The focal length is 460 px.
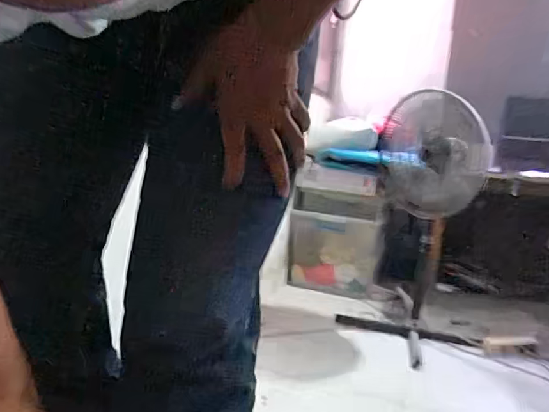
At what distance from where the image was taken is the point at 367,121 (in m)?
2.14

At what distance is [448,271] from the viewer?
2.13 metres

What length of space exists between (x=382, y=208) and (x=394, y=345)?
0.61 meters

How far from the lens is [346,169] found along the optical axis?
6.948 feet

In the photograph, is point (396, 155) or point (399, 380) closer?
point (399, 380)

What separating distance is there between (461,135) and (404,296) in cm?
70.7

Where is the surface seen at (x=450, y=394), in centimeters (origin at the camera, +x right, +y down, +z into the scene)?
(56.5, 60.5, 147.4)

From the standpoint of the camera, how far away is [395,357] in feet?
5.25

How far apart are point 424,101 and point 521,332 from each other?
3.128 feet

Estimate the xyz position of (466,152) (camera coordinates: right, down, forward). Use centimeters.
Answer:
(63.5, -17.7, 151.6)

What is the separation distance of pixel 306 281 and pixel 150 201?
61.27 inches

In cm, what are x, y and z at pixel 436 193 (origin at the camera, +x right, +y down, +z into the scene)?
(55.6, -4.3, 156.9)

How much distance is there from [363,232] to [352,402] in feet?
2.70

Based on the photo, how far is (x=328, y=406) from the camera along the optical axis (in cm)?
153.1

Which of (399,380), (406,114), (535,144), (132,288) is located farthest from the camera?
(535,144)

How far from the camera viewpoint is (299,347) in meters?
1.74

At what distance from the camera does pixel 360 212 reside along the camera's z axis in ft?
6.66

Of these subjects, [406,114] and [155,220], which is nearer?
[155,220]

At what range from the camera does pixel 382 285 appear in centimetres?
198.8

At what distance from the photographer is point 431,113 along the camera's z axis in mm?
1631

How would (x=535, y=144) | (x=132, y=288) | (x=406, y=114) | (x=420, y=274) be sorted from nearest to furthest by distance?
(x=132, y=288) < (x=406, y=114) < (x=420, y=274) < (x=535, y=144)

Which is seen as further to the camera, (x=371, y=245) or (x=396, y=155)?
(x=371, y=245)

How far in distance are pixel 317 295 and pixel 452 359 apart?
57.6 cm
